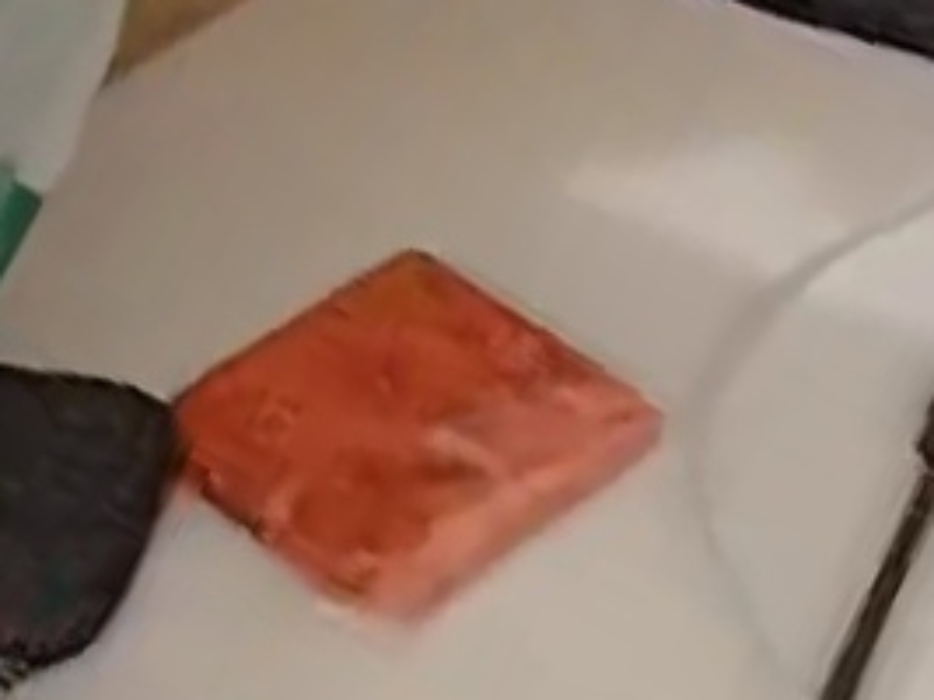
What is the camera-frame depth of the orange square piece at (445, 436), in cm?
63.6
